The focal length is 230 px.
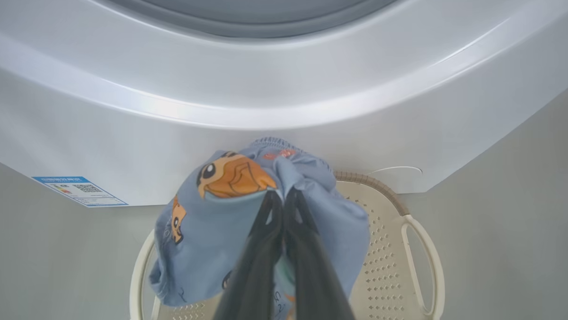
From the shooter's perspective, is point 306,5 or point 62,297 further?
point 62,297

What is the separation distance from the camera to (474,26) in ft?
0.445

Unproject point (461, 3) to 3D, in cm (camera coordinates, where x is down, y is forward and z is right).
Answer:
(-9.2, 12.5, 10.5)

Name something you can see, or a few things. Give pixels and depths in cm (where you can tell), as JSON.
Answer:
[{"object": "blue cartoon-print garment", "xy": [210, 224]}, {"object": "basket", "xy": [390, 233], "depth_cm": 27.2}]

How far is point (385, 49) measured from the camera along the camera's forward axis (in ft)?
0.495

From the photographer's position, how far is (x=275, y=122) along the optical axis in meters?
0.192

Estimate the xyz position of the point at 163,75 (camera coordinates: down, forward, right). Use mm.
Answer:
(-58, 159, -83)

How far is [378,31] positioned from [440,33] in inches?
1.64

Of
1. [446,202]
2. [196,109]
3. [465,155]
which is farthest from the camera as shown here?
[446,202]

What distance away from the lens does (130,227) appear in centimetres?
34.8

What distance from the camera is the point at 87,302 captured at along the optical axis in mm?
305

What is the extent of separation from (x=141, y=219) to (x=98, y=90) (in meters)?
0.255

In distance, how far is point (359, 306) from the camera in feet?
0.988

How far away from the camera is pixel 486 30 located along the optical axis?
0.448 ft

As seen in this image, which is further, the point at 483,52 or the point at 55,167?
the point at 55,167

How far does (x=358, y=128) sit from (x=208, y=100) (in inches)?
4.96

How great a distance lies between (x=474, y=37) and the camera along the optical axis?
141 mm

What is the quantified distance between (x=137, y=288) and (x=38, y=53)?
0.587ft
